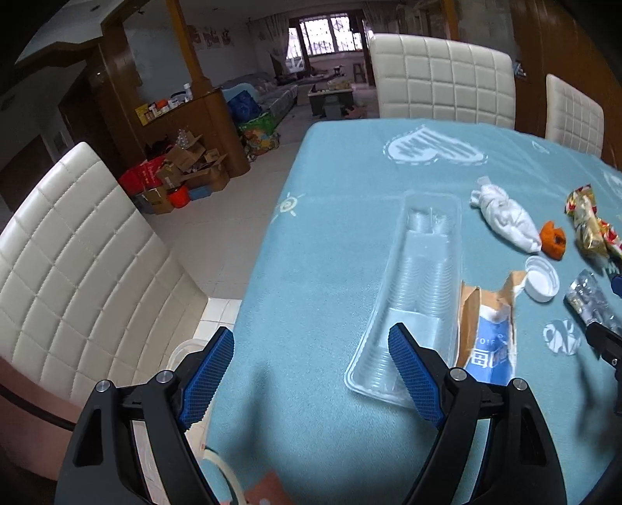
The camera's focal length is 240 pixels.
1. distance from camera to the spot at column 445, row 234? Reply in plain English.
Estimated at 7.4 in.
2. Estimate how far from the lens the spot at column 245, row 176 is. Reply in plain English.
Roughly 81.2 in.
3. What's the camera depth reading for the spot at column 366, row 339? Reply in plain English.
5.8 in or so.
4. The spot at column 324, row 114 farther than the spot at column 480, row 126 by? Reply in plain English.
95.4 in more distance.
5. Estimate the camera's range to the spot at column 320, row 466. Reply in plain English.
The depth is 3.9 in.
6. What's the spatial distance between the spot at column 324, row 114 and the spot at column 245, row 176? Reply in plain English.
Roughly 62.9 in in a straight line.
